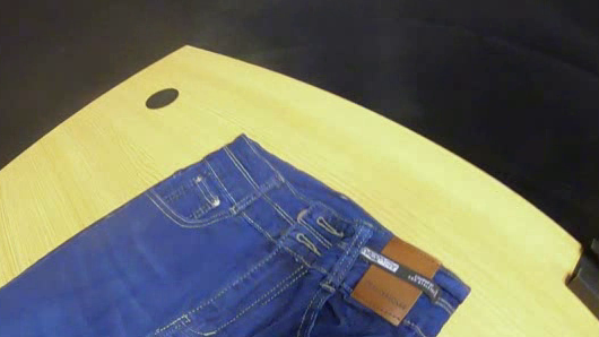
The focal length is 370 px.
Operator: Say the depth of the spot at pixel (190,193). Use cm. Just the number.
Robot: 35
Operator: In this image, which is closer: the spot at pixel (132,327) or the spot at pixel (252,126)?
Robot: spot at pixel (132,327)
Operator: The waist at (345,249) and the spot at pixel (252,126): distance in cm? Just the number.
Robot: 24
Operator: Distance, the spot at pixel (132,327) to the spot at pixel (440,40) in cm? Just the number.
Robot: 81
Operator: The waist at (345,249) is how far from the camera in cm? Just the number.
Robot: 26
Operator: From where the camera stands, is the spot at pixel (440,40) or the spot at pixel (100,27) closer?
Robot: spot at pixel (100,27)
